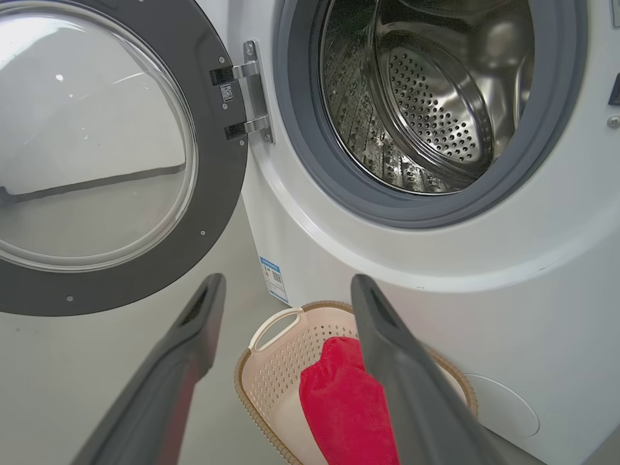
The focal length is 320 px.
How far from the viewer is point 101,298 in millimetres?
414

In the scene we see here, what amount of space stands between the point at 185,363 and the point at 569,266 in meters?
0.333

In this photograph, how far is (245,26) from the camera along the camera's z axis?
43.7 cm

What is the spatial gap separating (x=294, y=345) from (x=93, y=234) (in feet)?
1.152

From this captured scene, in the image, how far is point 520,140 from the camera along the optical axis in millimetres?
287

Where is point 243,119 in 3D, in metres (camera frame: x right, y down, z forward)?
(-0.098, -0.164, 0.467)

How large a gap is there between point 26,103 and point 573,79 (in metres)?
0.507

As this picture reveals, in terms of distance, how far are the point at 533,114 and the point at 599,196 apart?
8.2 centimetres

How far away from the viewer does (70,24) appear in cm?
32.1

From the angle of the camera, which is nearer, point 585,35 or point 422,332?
point 585,35

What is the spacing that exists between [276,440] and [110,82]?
465mm

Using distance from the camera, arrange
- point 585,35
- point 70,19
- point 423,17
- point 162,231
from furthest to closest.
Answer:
point 423,17 > point 162,231 > point 70,19 > point 585,35

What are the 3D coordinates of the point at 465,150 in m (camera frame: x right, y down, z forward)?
(0.308, -0.162, 0.680)

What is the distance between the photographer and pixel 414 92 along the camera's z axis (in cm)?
68.9

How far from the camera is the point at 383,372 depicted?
7.8cm

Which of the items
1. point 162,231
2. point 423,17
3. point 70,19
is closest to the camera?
point 70,19

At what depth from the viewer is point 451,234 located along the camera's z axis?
37.6cm

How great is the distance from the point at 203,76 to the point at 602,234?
0.446 meters

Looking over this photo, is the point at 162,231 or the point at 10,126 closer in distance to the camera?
the point at 10,126

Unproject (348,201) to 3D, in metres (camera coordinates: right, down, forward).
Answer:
(0.052, -0.043, 0.460)

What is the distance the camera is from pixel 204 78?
415mm

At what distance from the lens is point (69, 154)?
0.361 m

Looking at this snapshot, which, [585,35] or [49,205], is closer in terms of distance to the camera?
[585,35]
